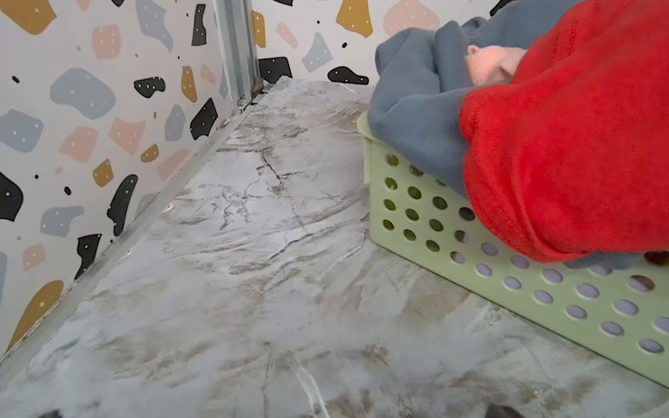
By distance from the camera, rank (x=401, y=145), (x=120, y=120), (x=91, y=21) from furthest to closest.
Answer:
1. (x=120, y=120)
2. (x=91, y=21)
3. (x=401, y=145)

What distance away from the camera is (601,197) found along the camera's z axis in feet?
0.486

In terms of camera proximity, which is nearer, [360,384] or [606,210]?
[606,210]

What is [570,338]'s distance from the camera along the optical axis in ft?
0.786

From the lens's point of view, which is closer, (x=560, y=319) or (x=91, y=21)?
(x=560, y=319)

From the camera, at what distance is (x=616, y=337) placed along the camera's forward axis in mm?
223

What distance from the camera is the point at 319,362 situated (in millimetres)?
224

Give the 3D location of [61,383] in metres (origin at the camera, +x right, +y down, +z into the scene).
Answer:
(-0.148, 0.088, 0.210)

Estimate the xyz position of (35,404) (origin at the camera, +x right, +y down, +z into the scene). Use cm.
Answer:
(-15.7, 9.6, 20.1)

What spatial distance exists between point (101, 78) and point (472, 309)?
12.56 inches

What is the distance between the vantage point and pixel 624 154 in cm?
14.8

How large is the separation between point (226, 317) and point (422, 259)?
0.406 ft

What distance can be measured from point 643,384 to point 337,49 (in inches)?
15.34

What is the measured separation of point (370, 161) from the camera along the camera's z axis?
246 mm

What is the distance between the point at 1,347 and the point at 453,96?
0.328 m

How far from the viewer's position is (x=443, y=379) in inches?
8.70

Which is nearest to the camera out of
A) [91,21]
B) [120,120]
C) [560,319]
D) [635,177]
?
[635,177]

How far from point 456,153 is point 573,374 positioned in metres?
0.123

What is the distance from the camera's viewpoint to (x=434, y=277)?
268 millimetres

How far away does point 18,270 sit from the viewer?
0.273 metres

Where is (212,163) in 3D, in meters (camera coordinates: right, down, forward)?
(-0.113, -0.038, 0.367)

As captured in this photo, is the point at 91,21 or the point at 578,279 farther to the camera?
the point at 91,21

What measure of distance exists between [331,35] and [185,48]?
0.166m
